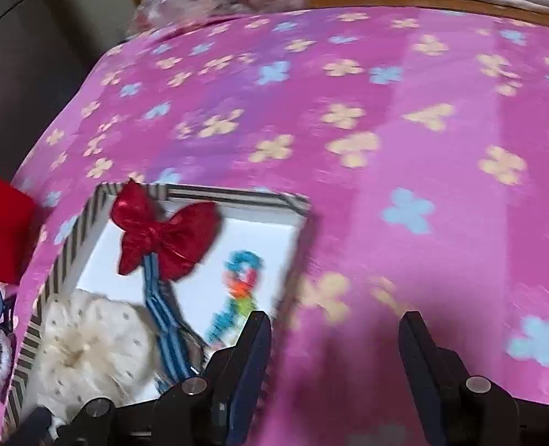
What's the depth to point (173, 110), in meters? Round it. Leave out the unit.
0.42
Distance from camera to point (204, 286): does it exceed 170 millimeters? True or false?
True.
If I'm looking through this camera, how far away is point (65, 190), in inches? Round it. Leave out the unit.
16
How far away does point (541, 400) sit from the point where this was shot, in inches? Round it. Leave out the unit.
5
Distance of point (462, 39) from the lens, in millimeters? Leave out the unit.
342
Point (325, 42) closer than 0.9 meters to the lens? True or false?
True.
